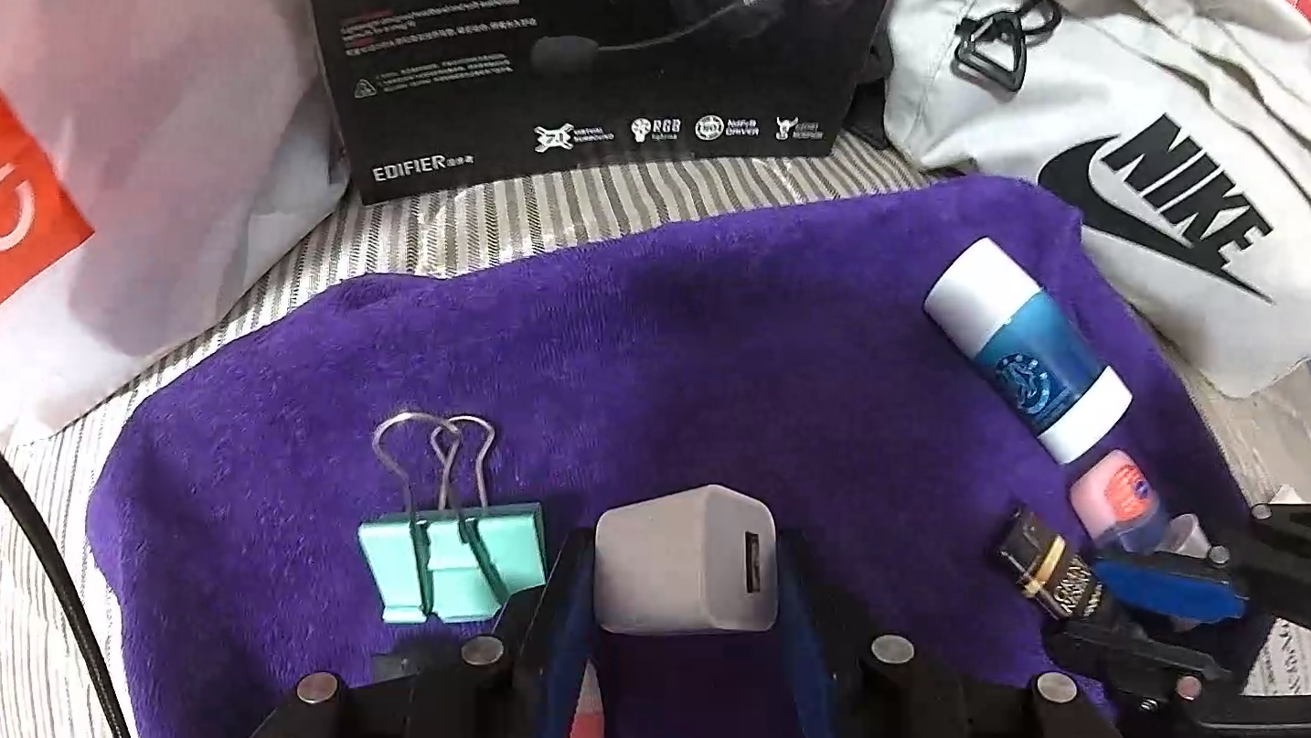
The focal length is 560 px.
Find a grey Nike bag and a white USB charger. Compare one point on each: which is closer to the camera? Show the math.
Grey Nike bag: pixel (1134, 151), depth ≈ 16.5 cm
White USB charger: pixel (686, 558), depth ≈ 9.8 cm
Comparison: 9.8 < 16.5
Answer: white USB charger
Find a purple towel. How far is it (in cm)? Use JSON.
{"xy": [695, 352], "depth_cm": 16.4}
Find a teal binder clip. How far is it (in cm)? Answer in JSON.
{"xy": [452, 567], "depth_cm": 11.3}
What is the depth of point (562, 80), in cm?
17.3
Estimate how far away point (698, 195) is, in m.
0.214
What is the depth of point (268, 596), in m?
0.109
